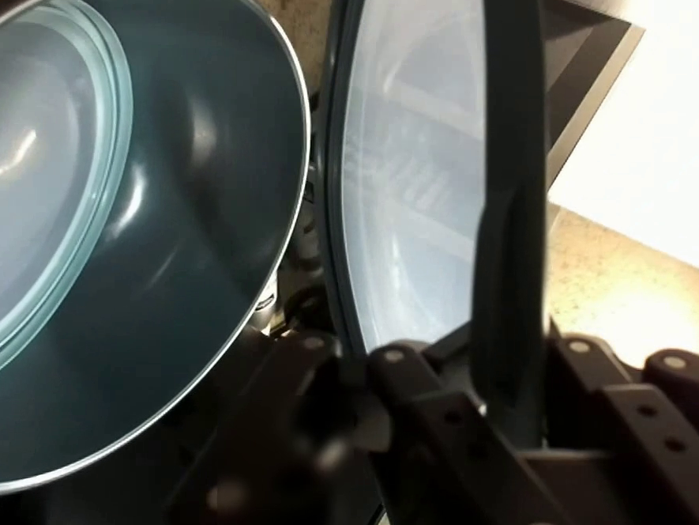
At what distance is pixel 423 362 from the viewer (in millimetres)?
120

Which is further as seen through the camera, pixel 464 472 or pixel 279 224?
pixel 279 224

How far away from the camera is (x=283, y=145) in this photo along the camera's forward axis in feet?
1.254

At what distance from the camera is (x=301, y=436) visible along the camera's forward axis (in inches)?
3.93

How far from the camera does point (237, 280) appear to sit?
1.356ft

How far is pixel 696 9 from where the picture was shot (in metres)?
0.710

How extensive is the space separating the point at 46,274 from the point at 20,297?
2.0 centimetres

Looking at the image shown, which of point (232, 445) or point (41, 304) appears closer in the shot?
point (232, 445)

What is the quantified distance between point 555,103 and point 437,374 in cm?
57.0

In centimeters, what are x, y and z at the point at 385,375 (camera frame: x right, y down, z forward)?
(0.7, 2.3, 11.5)

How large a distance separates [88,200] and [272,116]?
0.434 ft

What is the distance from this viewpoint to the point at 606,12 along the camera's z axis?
0.768 metres

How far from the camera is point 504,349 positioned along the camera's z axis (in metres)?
0.115

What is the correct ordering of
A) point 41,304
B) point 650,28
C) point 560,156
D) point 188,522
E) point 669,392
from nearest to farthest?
1. point 188,522
2. point 669,392
3. point 41,304
4. point 560,156
5. point 650,28

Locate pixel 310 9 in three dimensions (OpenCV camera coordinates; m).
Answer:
(-0.035, -0.235, 0.548)

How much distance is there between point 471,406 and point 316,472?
0.095 feet

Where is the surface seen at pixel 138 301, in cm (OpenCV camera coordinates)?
(-14.5, 2.7, 41.6)

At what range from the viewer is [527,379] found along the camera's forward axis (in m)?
0.113

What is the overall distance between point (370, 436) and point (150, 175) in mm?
344

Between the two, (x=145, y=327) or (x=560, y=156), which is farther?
(x=560, y=156)

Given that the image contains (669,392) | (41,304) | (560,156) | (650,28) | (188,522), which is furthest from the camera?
(650,28)

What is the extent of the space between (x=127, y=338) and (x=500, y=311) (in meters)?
0.348

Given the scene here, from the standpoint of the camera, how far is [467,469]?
8.5 centimetres
